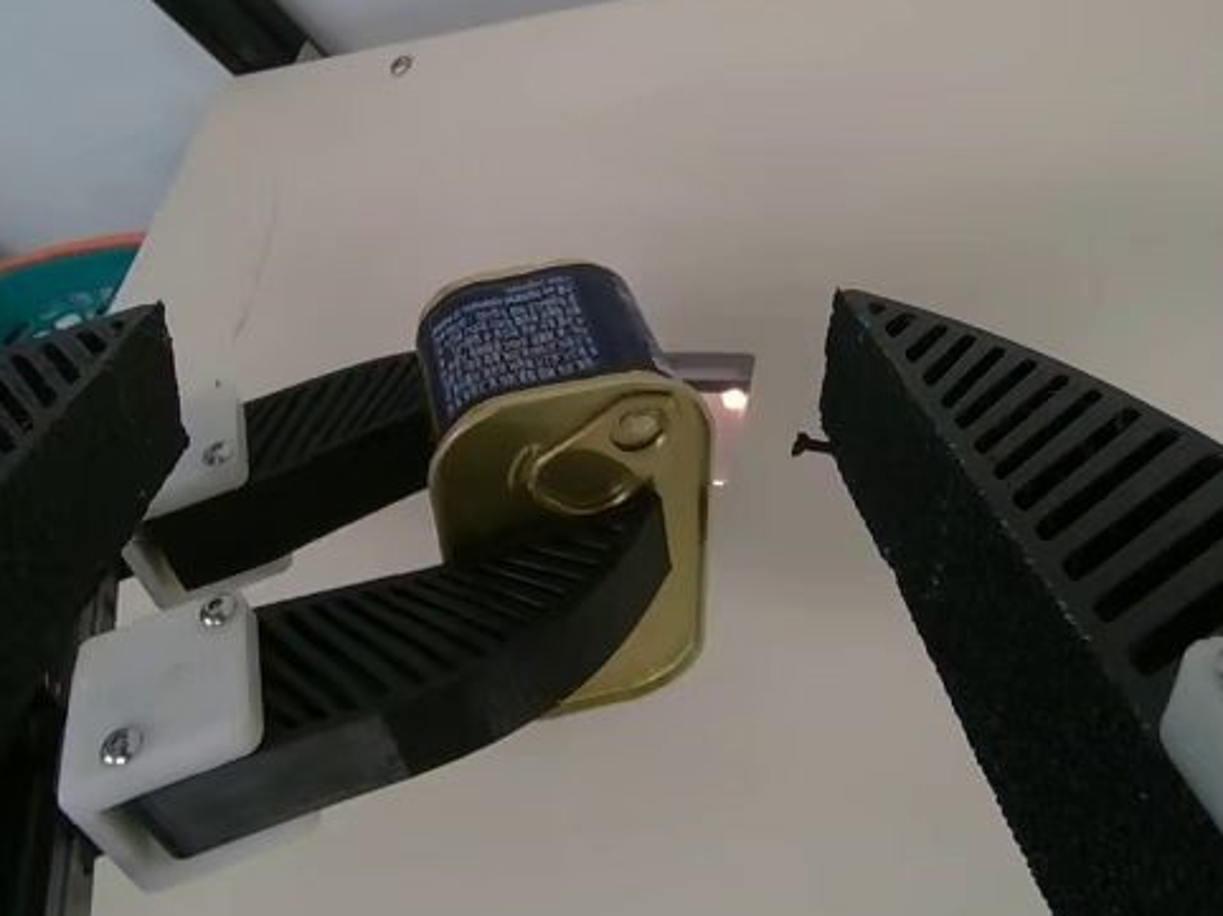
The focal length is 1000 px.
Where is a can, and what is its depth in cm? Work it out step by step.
Position in the image: (562, 300)
Opposite edges: (429, 496), (710, 473)
Span in pixels = sqrt((710 - 429)^2 + (496 - 473)^2) = 282 px
Actual span: about 5.5 cm
Depth = focal length * actual span / span in pixels = 1000 * 5.5 / 282 = 19.5 cm
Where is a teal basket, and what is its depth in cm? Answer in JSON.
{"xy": [54, 290], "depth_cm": 79.0}
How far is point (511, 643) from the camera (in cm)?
16.1
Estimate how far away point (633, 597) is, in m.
0.19
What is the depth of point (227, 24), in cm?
64.7
